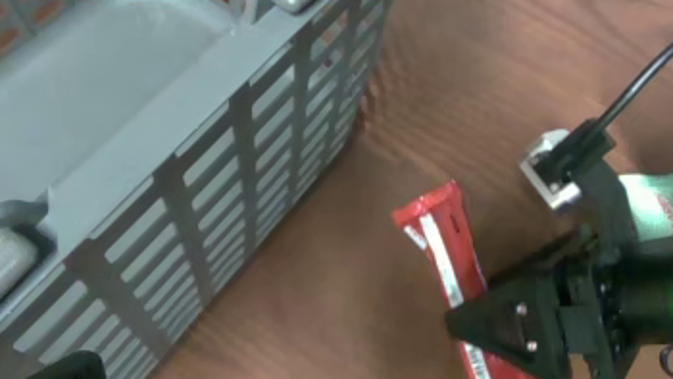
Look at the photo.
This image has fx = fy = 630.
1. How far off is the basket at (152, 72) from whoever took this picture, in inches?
The camera is 19.0 inches from the basket at (152, 72).
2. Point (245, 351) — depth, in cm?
Roughly 41.2 centimetres from the viewpoint.
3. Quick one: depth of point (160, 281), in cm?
Depth: 28.0 centimetres.
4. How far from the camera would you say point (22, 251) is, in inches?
I'd say 5.8 inches.
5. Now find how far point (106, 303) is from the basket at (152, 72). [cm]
About 28.0 centimetres, straight-line.
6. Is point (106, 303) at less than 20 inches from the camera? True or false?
true
